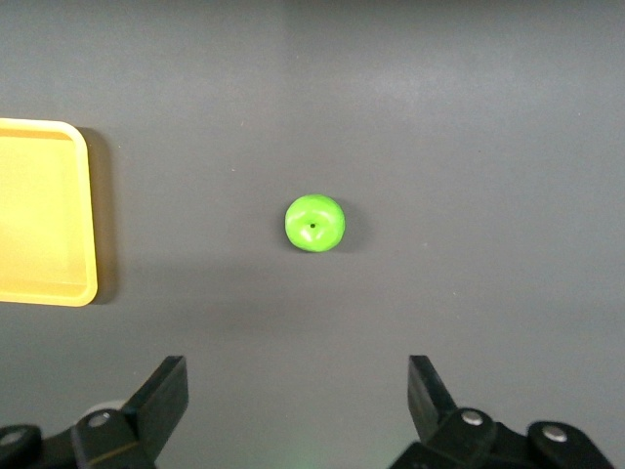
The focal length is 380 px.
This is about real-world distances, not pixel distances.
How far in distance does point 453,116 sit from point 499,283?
0.815 ft

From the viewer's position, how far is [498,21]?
0.475m

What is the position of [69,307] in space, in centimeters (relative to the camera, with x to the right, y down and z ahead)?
(-38.6, 11.2, 59.0)

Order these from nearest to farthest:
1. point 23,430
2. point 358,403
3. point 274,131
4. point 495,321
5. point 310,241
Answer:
point 23,430 → point 310,241 → point 274,131 → point 495,321 → point 358,403

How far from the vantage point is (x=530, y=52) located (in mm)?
481

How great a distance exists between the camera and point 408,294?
1.833 ft

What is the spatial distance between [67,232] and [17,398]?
1.038 feet

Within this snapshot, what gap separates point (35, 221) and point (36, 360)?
0.235 meters

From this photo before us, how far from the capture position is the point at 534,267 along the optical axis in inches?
21.29

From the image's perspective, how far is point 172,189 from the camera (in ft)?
1.776

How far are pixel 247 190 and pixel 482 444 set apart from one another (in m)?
0.478

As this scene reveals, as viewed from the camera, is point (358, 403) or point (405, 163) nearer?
point (405, 163)

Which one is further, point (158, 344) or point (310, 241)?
point (158, 344)

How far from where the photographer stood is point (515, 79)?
0.488 metres

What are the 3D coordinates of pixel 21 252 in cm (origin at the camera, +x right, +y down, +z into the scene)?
(-44.8, 2.5, 57.2)

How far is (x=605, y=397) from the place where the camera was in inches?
22.81

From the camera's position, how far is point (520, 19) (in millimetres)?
473

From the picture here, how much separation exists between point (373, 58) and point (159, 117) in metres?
0.301

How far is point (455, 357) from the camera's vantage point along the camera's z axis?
57.7 centimetres

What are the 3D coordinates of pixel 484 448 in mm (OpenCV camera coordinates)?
(42, 53, 93)

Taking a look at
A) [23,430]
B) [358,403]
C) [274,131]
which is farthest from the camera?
[358,403]

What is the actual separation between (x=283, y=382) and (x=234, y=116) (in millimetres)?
410

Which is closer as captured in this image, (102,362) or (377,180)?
(377,180)
